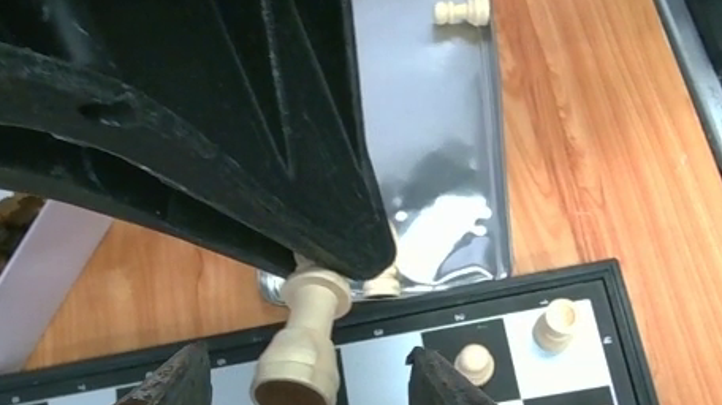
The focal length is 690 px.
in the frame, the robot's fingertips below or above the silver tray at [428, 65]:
below
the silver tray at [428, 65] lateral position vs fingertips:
right 5.8 centimetres
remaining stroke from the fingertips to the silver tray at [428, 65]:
22.9 centimetres
